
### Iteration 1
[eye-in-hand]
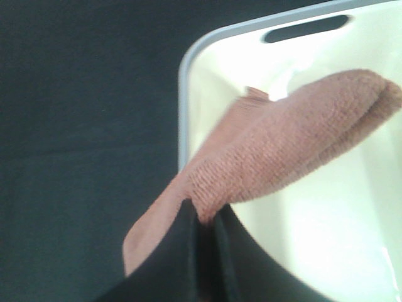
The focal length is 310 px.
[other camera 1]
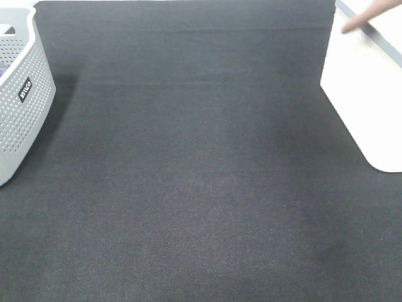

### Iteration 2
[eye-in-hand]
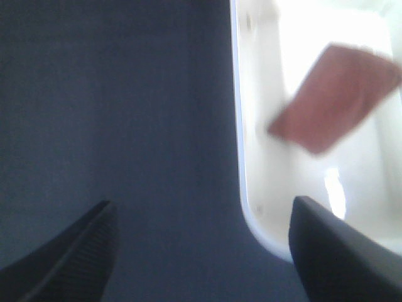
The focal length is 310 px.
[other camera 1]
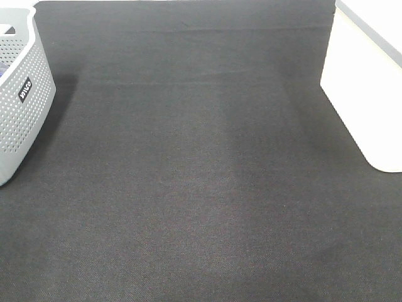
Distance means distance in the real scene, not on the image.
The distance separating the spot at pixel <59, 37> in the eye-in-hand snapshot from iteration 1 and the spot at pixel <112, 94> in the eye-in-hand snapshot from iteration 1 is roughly 22.2 centimetres.
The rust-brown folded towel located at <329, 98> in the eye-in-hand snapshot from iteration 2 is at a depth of 44.0 centimetres.
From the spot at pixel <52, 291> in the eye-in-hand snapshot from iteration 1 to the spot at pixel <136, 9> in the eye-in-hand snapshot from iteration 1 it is 55.0 centimetres.
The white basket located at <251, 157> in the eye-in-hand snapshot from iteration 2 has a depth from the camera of 46.5 centimetres.
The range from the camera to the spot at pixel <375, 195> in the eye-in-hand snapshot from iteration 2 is 43.6 centimetres.
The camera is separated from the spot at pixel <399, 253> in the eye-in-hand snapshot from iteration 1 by 39.4 centimetres.
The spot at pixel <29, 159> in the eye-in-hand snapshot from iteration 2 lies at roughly 51.7 centimetres from the camera.
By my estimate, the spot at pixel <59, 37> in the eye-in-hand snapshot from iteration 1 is 70.3 centimetres from the camera.
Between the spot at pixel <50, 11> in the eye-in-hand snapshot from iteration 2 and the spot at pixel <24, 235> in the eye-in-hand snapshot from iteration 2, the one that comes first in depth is the spot at pixel <24, 235> in the eye-in-hand snapshot from iteration 2.
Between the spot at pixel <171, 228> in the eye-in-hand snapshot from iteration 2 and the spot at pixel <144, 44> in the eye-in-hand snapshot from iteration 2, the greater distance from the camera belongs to the spot at pixel <144, 44> in the eye-in-hand snapshot from iteration 2.
